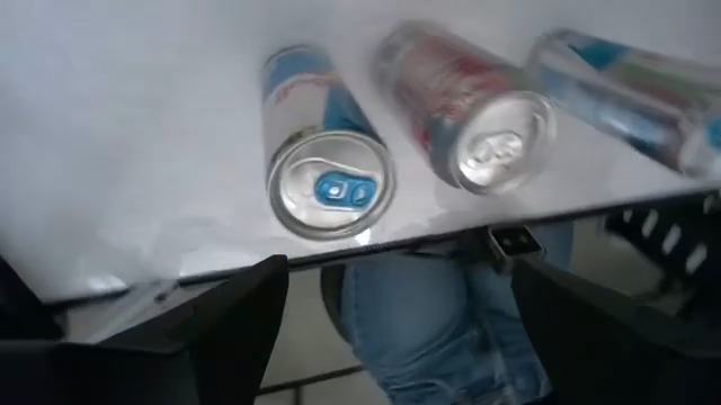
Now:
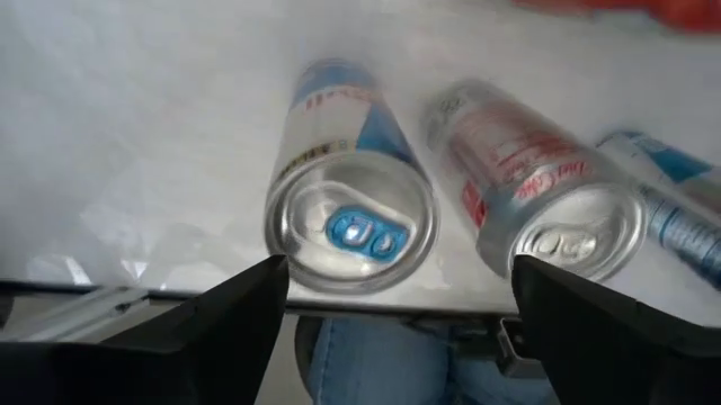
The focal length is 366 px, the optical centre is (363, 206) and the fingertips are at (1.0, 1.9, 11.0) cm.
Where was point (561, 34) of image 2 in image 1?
out of view
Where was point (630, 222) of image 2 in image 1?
[544, 117]
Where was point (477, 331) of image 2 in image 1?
[470, 243]
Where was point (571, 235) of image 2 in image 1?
[499, 139]
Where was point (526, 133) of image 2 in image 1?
[450, 63]
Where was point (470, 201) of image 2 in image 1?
[417, 133]
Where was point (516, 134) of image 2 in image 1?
[442, 66]
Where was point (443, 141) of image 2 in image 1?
[390, 86]
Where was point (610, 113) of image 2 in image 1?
[539, 20]
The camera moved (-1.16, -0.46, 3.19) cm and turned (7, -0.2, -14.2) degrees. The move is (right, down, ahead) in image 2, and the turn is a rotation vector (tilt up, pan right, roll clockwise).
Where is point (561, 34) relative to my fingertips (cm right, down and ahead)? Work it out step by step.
Match in image 1: out of view, so can't triangulate
Estimated depth ~ 21.2 cm
Right of the camera ~ 11.6 cm
Down from the camera ~ -10.1 cm
From the fingertips = (right, down, depth) - fingertips = (11.6, -10.1, 21.2) - (1.0, 1.9, 11.0) = (10.6, -12.0, 10.2) cm
Between the fingers? no
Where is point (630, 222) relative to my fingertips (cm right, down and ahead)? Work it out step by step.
Match in image 1: (544, 117)
Lens distortion: small
With the camera's turn undone = (544, 117) rotated by (-7, 0.2, 14.2) degrees = (554, 209)
Shift in x = 554 - 630 = -76 px
Pixels from centre = 554 - 363 = 191 px
Depth = (focal length * move right - pixels from centre * move ahead) / shift = (366 * (-1.16) - 191 * 3.19) / (-76) = (-424.56 - 609.29) / (-76) = -1033.85 / (-76) = 13.6 cm
Right of the camera = (x - centre x) * depth / focal length = (630 - 363) * 13.6 / 366 = 9.9 cm
Down from the camera = (y - centre y) * depth / focal length = (222 - 206) * 13.6 / 366 = 0.6 cm
From the fingertips = (right, down, depth) - fingertips = (9.9, 0.6, 13.6) - (1.0, 1.9, 11.0) = (8.9, -1.3, 2.6) cm
Between the fingers? no
